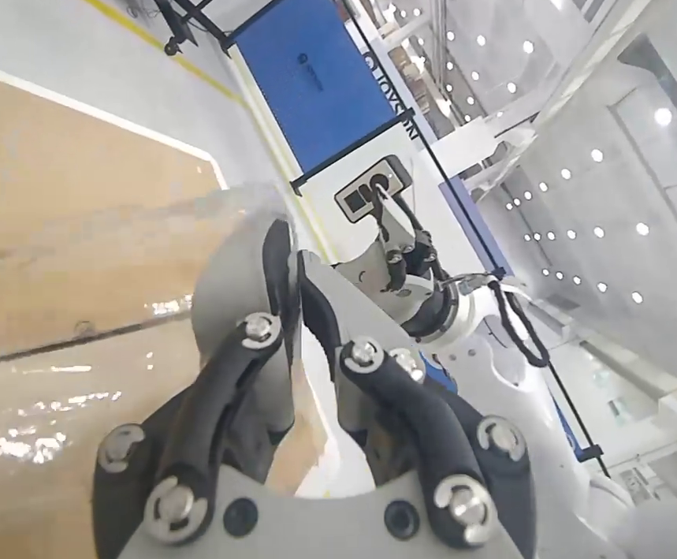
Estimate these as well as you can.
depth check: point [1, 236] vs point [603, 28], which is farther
Point [603, 28] sits farther back.

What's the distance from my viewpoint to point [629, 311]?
Around 6.24 m.

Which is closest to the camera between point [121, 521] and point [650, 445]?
Point [121, 521].

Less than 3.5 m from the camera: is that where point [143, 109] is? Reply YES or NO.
YES

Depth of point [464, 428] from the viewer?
It's roughly 0.08 m from the lens.

